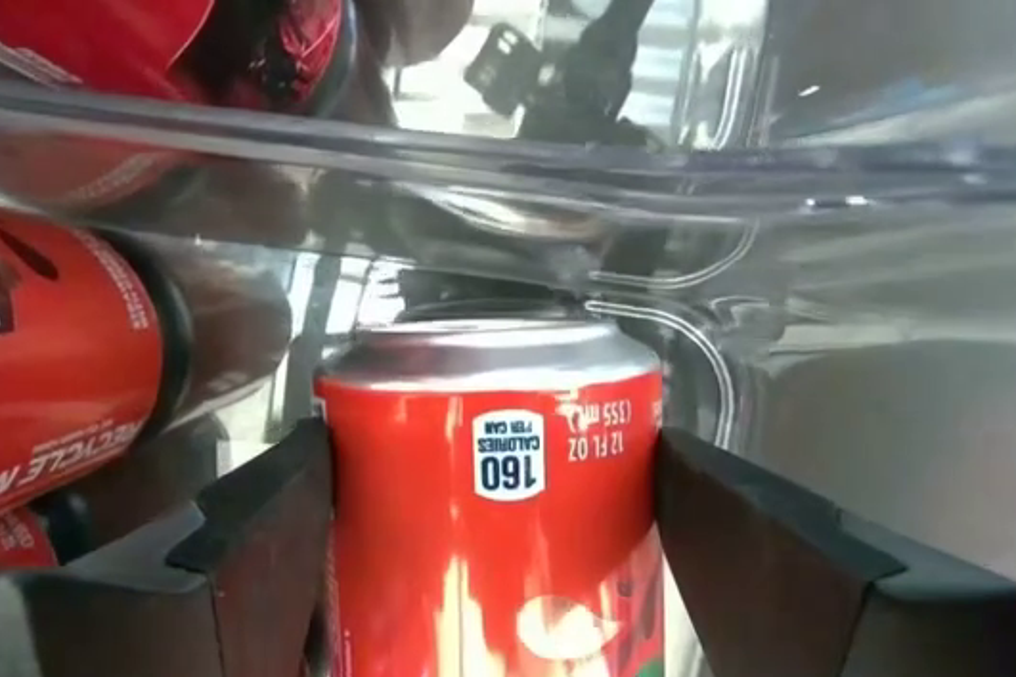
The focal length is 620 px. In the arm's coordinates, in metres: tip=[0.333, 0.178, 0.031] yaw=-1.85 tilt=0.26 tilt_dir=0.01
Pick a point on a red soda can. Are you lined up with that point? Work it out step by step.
Red soda can: pixel (494, 589)
Where the gripper would land: (495, 458)
Offset right in the image ≈ -0.001 m
Offset up in the image ≈ -0.012 m
Image right, in the arm's axes = (cos(yaw), sin(yaw)) = (cos(-1.85), sin(-1.85)) = (-0.276, -0.961)
Image up, in the arm's axes = (-sin(yaw), cos(yaw)) = (0.961, -0.276)
Move = offset right × image right + offset up × image up = -0.001 × (-0.276, -0.961) + (-0.012) × (0.961, -0.276) = (-0.011, 0.004) m
Goal = tip + move = (0.333, 0.178) + (-0.011, 0.004) = (0.322, 0.182) m
Length of the move = √((-0.011)² + 0.004²) = 0.012 m
Lined up (within 0.02 m)? 0.012 < 0.02, so yes
